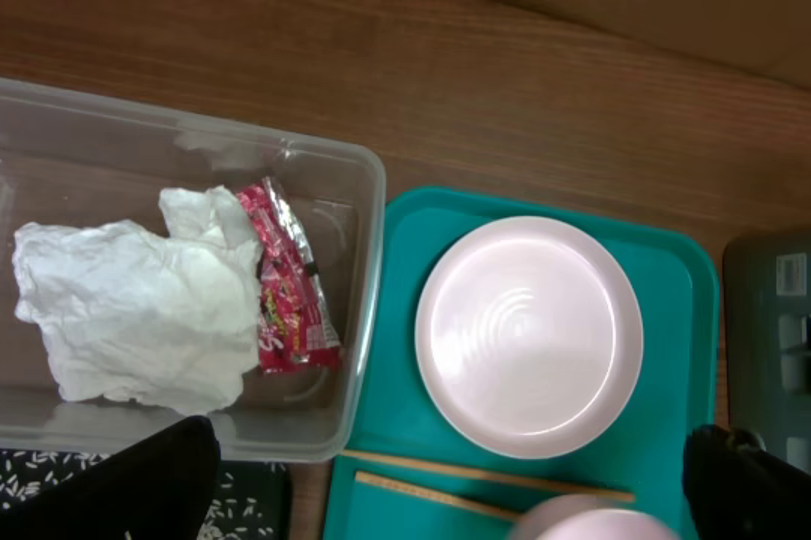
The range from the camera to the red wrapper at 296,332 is 0.352 metres.
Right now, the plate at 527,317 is 0.310 metres from the gripper tips.
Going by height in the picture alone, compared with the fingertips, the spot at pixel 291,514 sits lower.
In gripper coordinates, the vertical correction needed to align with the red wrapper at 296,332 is 0.122 metres down.
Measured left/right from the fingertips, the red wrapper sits 0.113 metres to the left.
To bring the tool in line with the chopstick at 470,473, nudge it right.
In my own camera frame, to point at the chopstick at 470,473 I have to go down.
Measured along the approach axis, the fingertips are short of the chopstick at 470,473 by 0.197 metres.
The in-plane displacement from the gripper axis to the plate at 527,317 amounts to 0.061 metres to the right and 0.137 metres down.
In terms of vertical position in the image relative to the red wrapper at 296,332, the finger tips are further down.
